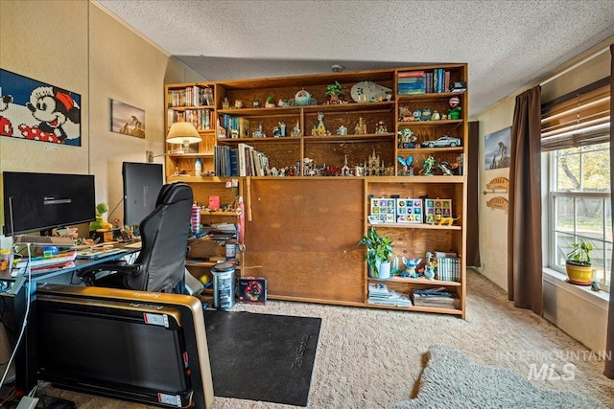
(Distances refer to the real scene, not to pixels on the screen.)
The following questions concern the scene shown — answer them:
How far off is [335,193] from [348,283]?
3.12 ft

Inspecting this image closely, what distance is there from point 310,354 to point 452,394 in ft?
3.09

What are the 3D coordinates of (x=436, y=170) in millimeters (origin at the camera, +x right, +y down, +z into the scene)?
(1372, -354, 2947)

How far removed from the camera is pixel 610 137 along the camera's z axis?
6.44ft

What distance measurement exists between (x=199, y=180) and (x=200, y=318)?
2.00m

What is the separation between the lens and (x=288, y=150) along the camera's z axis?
10.7ft

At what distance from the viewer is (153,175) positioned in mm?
2609

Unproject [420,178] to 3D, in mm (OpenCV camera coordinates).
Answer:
(1124, -256, 2760)

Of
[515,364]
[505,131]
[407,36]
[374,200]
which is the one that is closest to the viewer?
[515,364]

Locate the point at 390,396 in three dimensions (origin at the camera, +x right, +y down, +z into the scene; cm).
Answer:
(51, 116, 168)

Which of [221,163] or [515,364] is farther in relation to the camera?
[221,163]

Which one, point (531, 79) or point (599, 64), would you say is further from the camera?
point (531, 79)

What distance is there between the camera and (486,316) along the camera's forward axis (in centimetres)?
277

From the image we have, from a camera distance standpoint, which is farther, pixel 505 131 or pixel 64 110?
pixel 505 131

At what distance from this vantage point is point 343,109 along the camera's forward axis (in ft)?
9.99

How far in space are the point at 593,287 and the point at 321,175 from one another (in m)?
2.52

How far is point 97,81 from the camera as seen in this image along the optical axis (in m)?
2.34

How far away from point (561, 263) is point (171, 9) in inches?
167

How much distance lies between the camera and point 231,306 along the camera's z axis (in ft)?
9.50

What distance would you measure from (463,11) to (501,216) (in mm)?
2592

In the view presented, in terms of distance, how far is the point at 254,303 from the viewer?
2.99 metres

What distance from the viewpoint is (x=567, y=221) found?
267cm

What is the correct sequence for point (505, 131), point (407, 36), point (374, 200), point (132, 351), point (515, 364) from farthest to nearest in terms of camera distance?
point (505, 131), point (374, 200), point (407, 36), point (515, 364), point (132, 351)
